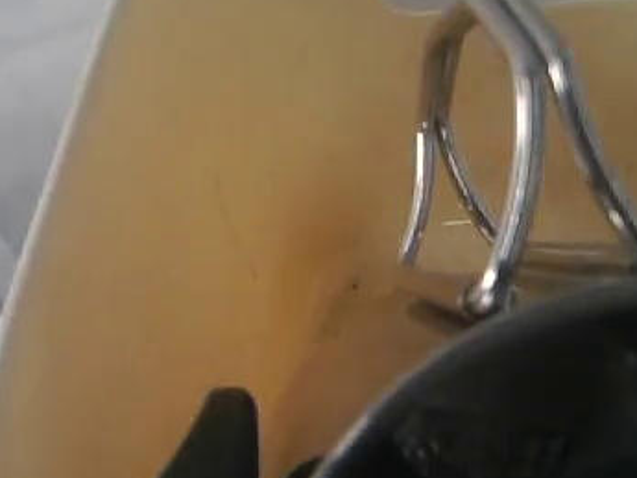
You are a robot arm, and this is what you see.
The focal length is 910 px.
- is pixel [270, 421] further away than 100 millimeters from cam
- yep
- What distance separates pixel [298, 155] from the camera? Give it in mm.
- around 252 millimeters
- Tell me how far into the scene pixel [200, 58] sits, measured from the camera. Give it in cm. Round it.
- around 21 centimeters
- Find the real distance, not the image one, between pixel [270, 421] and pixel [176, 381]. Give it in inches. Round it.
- around 2 inches
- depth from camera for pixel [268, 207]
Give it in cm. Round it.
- around 25 centimeters
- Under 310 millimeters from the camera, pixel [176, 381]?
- yep
